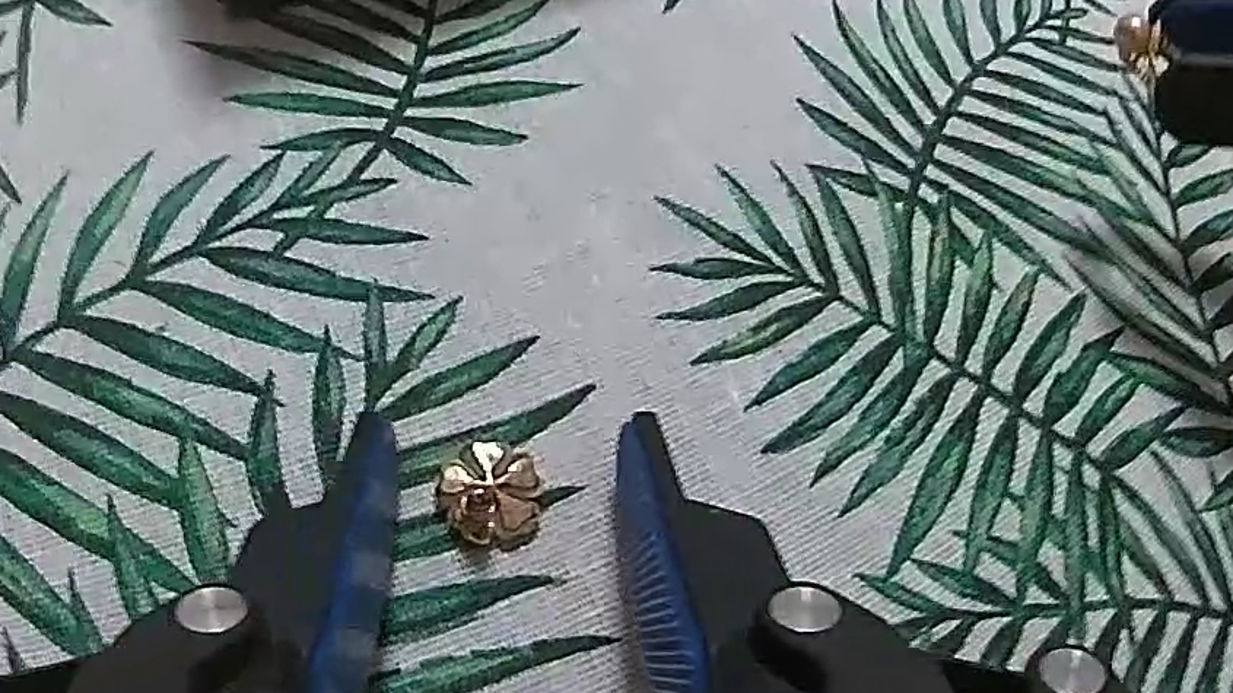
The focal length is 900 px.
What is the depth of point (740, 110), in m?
0.18
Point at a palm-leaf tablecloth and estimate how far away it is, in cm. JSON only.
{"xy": [804, 247], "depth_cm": 15.9}
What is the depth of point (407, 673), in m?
0.11
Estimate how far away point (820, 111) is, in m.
0.18
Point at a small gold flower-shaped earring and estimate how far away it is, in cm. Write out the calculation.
Pixel: (491, 490)
Edge pixels: (489, 441), (489, 549)
Apparent span = 549 − 441 = 108 px
Physical span ≈ 1.6 cm
Distance = focal length × physical span ÷ apparent span = 900 × 1.6 ÷ 108 = 13.3 cm
